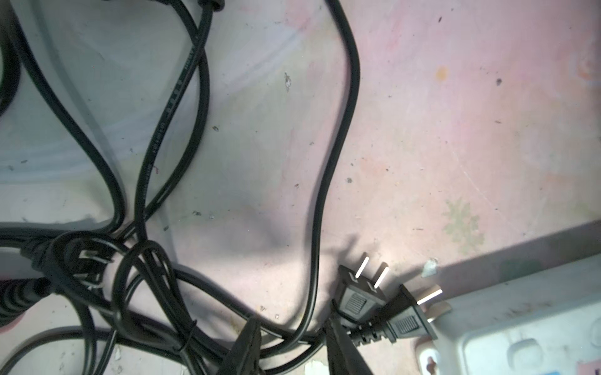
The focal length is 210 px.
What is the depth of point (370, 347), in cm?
13.9
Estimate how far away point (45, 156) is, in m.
0.12
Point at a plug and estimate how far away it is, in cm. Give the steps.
Pixel: (360, 297)
Endpoints: (336, 288), (385, 297)
Apparent size = √((385 − 336)² + (297 − 288)²) = 50 px
True size ≈ 3.0 cm
Depth = focal length × true size / apparent size = 210 × 3.0 / 50 = 12.6 cm
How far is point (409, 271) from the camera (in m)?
0.13
